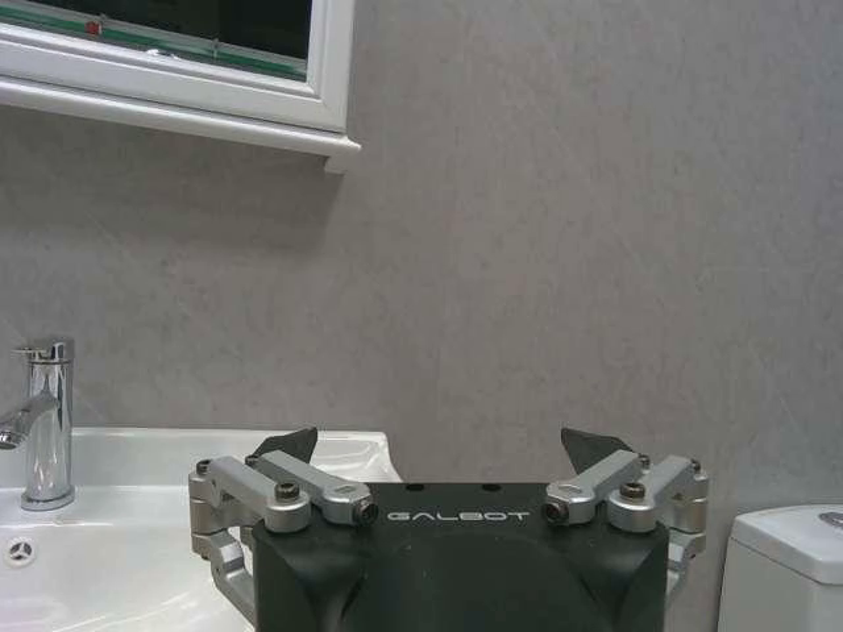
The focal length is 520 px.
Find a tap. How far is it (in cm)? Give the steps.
Pixel: (40, 421)
Edge pixels: (36, 340), (37, 510)
Size in the image = sqrt((37 - 36)^2 + (510 - 340)^2) = 170 px
Actual size ≈ 19.3 cm
Distance from the camera = focal length * actual size / size in the image = 520 * 19.3 / 170 = 59.0 cm
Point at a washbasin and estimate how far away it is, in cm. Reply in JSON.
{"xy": [103, 562], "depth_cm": 54.9}
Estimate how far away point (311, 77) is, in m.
0.599
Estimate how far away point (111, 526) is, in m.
0.561
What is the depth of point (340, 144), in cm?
60.6
